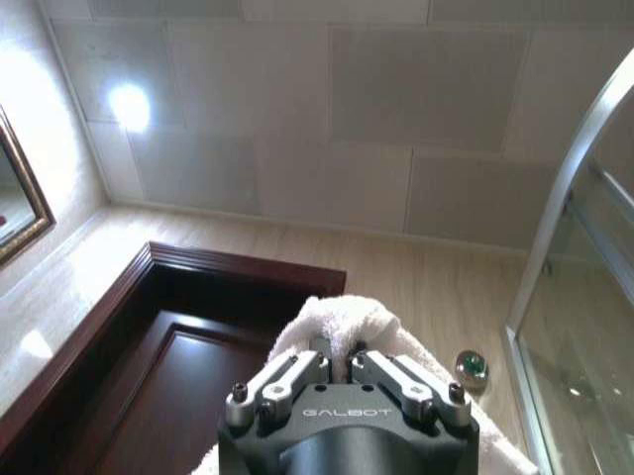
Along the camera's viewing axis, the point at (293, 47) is 3.7 ft out.
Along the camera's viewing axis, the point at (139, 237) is 4.6 ft out.
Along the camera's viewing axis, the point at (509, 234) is 4.1 ft out.
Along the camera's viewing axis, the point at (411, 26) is 3.4 ft out.
